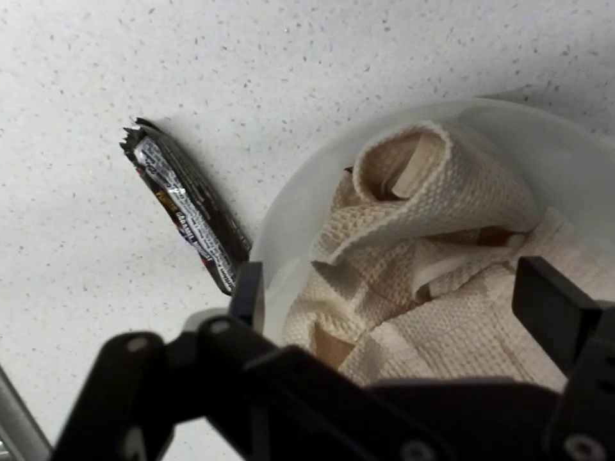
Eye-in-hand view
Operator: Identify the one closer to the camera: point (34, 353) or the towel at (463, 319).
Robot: the towel at (463, 319)
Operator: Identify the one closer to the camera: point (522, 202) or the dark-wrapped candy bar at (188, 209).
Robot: point (522, 202)
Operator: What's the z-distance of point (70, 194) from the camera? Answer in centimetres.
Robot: around 31.7cm
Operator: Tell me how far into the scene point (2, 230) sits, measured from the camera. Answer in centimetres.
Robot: around 33.3cm
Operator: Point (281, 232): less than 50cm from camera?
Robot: yep
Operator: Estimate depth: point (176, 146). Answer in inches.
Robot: around 11.2in
